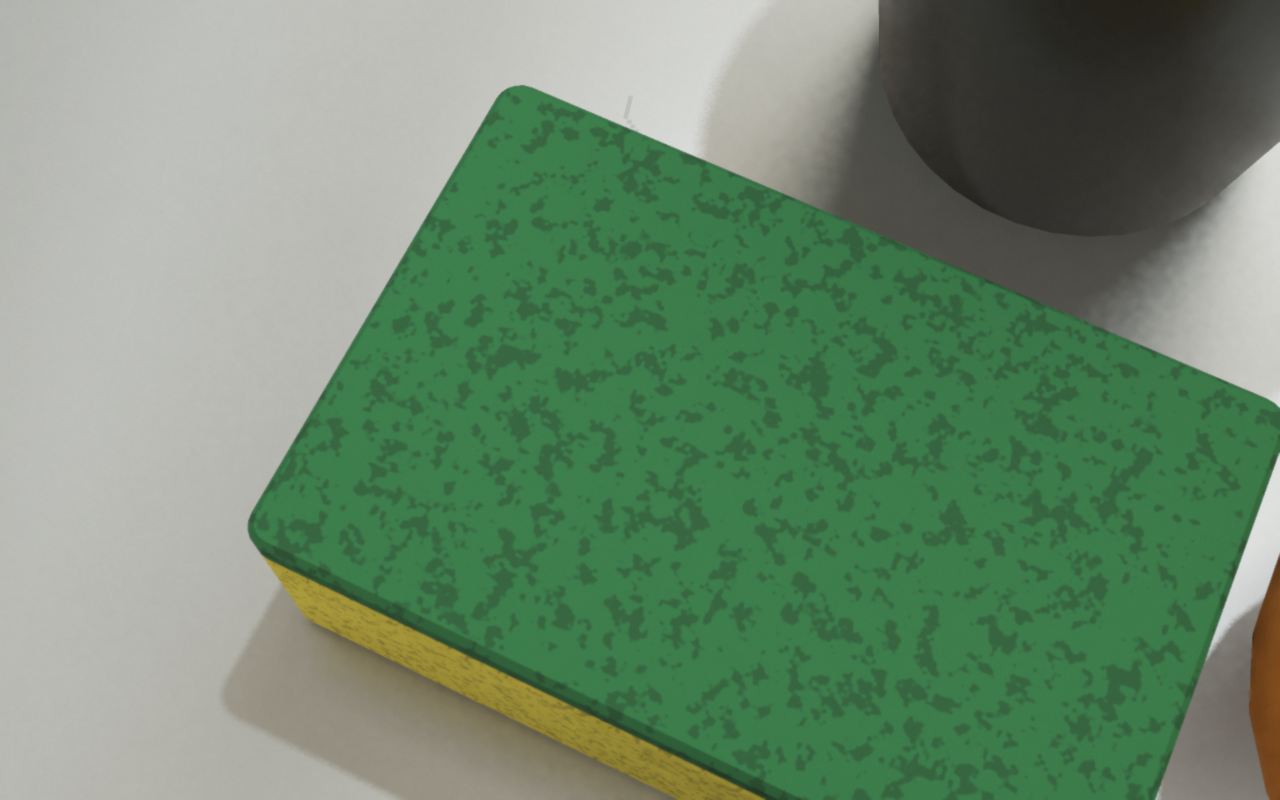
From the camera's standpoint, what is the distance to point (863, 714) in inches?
7.70

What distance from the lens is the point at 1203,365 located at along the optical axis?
0.831 ft

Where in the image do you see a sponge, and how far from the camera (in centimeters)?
[762,490], 20.5 centimeters

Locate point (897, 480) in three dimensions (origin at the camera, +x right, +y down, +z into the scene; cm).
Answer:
(3.1, 1.0, 20.6)

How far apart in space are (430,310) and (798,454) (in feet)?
0.16

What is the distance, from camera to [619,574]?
0.660ft

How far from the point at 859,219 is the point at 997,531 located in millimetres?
73

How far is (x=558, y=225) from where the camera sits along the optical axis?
218 mm

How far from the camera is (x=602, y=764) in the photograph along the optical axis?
23.0cm

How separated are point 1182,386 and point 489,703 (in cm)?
9.9

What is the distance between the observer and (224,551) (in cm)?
24.1

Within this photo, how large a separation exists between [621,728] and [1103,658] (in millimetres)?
57

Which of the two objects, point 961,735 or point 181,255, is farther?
point 181,255

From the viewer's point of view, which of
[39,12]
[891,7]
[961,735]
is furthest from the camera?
[39,12]

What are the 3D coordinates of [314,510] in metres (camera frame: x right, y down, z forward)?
(-0.039, 0.013, 0.204)

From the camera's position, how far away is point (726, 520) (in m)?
0.20

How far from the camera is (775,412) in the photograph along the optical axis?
20.9 centimetres

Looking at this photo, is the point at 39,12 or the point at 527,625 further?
the point at 39,12
